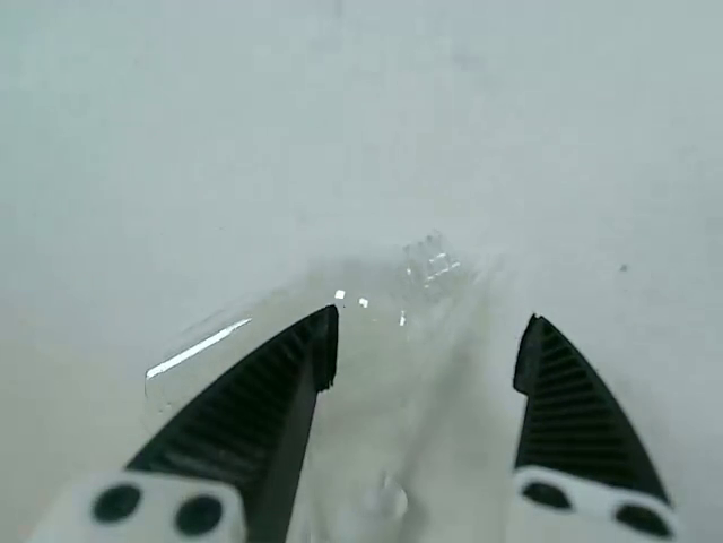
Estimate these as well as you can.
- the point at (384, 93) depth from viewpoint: 0.172 metres.
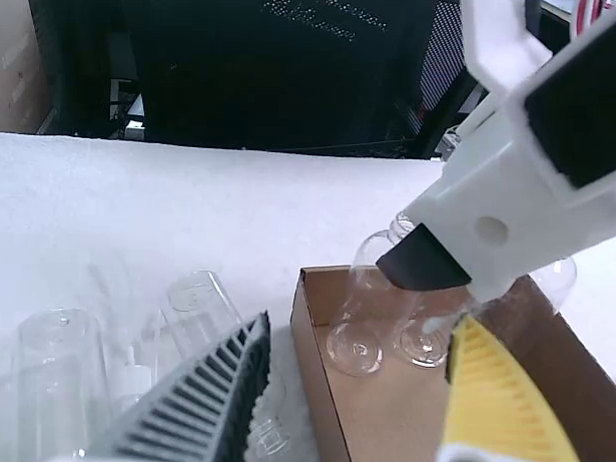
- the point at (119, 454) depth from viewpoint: 0.077 metres.
